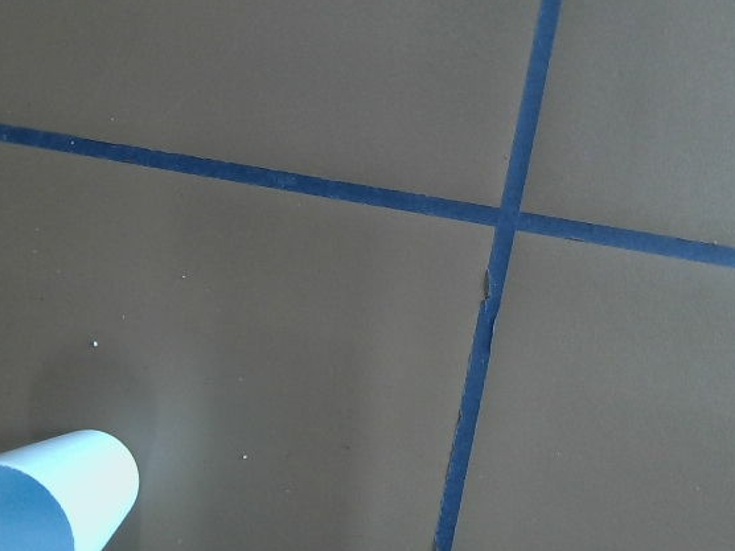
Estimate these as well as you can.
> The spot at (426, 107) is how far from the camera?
326 mm
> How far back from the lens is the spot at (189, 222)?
340 mm
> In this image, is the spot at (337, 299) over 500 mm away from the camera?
No
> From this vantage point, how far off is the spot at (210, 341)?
343 mm
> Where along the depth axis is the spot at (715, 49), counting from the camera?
313 mm
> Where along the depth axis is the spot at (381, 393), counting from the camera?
336 mm
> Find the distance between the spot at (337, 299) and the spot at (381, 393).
57 mm
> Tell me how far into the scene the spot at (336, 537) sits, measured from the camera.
343 mm
